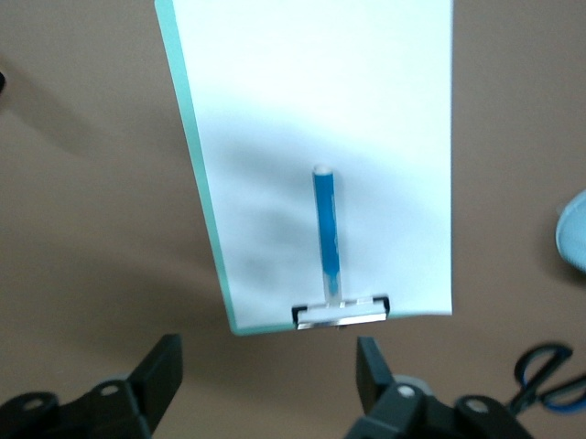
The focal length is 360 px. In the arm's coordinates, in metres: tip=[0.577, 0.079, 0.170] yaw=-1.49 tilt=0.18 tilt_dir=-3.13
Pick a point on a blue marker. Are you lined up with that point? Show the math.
Blue marker: pixel (322, 173)
Where the gripper would land: (283, 231)
Error right in the picture: about 0.035 m
Error up in the picture: about 0.053 m
Picture right, in the arm's axes = (cos(yaw), sin(yaw)) = (cos(-1.49), sin(-1.49)) = (0.081, -0.997)
Picture up, in the arm's axes = (-sin(yaw), cos(yaw)) = (0.997, 0.081)
Move = error right * picture right + error up * picture up = 0.035 * (0.081, -0.997) + 0.053 * (0.997, 0.081) = (0.056, -0.031) m
New position = tip + move = (0.577, 0.079) + (0.056, -0.031) = (0.633, 0.048) m
Distance to move = sqrt(0.056^2 + (-0.031)^2) = 0.064 m
Lined up (within 0.02 m)? 0.064 >= 0.02, so no
